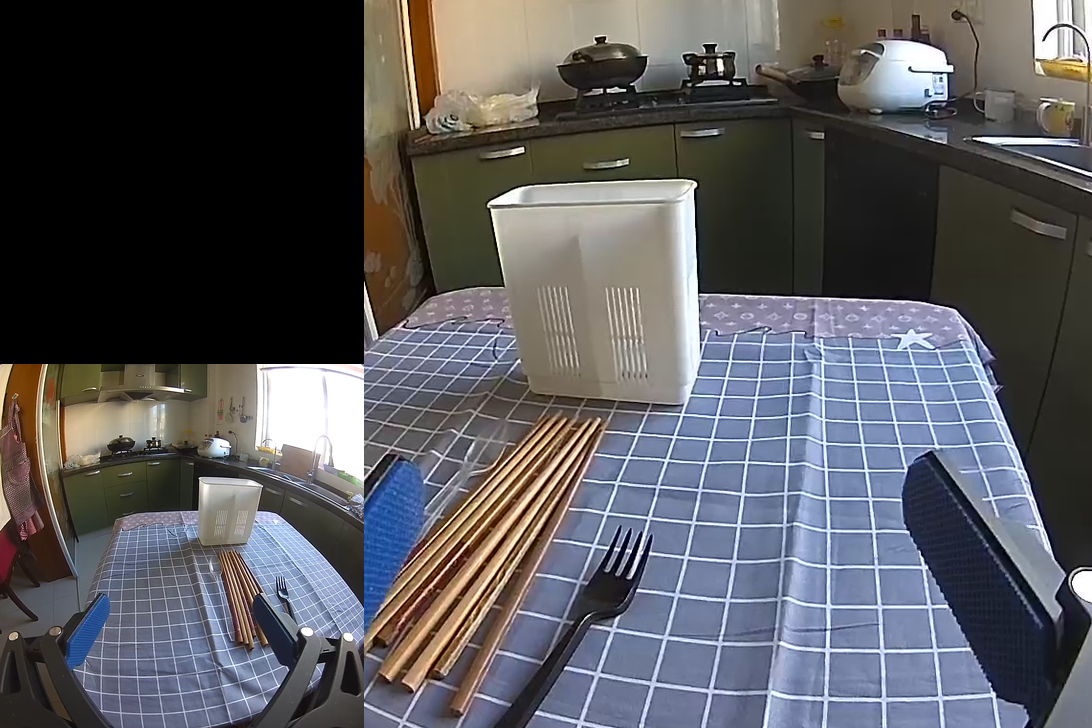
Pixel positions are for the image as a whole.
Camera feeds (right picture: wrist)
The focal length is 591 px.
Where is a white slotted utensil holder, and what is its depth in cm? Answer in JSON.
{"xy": [602, 293], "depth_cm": 40.8}
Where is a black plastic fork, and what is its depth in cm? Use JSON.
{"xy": [566, 646], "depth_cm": 24.0}
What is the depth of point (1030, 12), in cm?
126.9
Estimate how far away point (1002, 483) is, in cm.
30.9
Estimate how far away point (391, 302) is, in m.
1.58
